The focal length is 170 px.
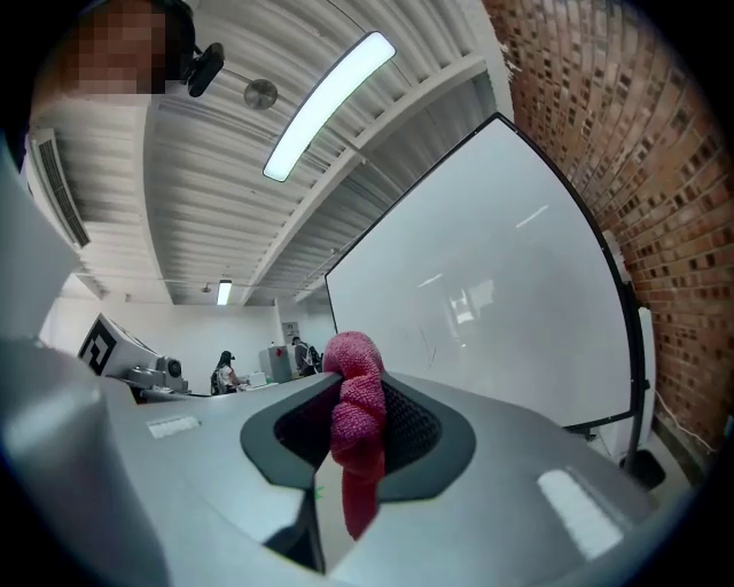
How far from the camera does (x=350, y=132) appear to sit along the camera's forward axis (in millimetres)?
1194

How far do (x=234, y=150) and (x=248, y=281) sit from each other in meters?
2.541

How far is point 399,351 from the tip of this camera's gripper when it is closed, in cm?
58.6

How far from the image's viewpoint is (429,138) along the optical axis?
1.343m

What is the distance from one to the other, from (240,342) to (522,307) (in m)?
4.215

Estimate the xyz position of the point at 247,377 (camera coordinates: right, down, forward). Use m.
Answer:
(-2.079, 1.565, 2.523)

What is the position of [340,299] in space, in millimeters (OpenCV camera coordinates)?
(-141, 59, 986)

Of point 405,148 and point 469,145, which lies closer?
point 469,145

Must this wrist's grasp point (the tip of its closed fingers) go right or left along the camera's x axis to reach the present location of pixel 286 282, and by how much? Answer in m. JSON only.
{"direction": "left", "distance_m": 1.653}

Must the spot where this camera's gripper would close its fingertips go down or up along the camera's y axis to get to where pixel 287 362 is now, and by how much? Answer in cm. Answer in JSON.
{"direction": "down", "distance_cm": 145.6}

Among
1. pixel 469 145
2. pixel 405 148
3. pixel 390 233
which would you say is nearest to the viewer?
pixel 469 145

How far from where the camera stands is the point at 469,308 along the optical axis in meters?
0.444

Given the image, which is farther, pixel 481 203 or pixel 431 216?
pixel 431 216

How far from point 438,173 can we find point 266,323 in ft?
13.879

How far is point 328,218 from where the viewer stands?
7.116ft

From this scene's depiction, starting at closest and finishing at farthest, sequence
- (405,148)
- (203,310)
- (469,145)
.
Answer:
(469,145) → (405,148) → (203,310)

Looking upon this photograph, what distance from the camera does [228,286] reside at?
224.0cm

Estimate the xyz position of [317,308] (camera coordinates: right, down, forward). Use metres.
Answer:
(-1.269, 0.519, 4.511)

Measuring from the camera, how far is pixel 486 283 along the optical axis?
1.337ft

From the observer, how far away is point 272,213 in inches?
72.24

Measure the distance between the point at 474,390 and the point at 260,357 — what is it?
3.874 meters

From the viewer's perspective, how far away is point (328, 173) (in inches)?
59.31

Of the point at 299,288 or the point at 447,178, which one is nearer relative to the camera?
the point at 447,178

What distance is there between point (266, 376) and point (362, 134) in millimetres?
3994

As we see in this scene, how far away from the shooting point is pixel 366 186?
1.824m

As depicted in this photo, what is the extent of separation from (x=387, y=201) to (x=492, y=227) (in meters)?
2.001

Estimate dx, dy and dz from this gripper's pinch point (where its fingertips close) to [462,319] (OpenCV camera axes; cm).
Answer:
(29.3, 3.4, 35.4)
